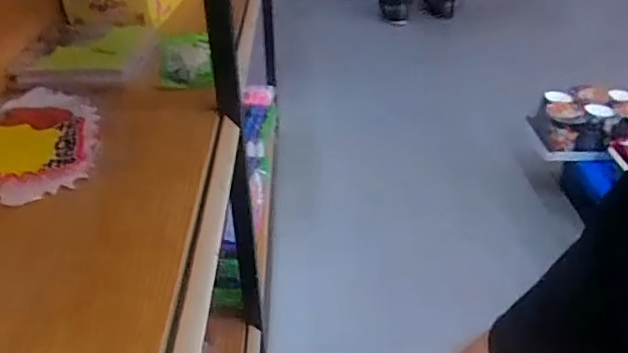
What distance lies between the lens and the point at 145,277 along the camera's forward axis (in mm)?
486

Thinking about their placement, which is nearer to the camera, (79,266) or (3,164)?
(79,266)

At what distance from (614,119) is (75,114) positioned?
3.912ft

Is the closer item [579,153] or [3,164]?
[3,164]

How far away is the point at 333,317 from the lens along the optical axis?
6.645 feet

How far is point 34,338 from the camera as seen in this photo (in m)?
0.432

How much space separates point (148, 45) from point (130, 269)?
18.09 inches

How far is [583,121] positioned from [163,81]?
101.2 cm

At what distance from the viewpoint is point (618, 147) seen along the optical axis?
4.005 feet

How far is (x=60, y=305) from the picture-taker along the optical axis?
45.7 centimetres

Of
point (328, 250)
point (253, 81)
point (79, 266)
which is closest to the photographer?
point (79, 266)

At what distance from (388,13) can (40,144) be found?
1.925 metres

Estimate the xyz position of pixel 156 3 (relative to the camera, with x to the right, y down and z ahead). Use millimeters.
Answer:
(-285, -313, 961)

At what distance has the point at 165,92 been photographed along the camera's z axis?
2.524 feet

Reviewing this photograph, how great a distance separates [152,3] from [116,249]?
60.7 centimetres

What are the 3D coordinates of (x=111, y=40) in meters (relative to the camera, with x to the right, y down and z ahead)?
(-0.313, -0.211, 0.823)

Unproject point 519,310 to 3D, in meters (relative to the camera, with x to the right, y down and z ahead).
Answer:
(0.144, 0.094, 0.384)

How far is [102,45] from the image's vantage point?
2.692ft

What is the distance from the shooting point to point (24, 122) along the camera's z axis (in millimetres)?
665

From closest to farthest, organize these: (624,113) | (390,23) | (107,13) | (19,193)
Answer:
(19,193) < (107,13) < (624,113) < (390,23)

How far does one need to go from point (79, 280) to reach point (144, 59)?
432mm

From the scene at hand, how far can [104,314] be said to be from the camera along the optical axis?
1.498ft
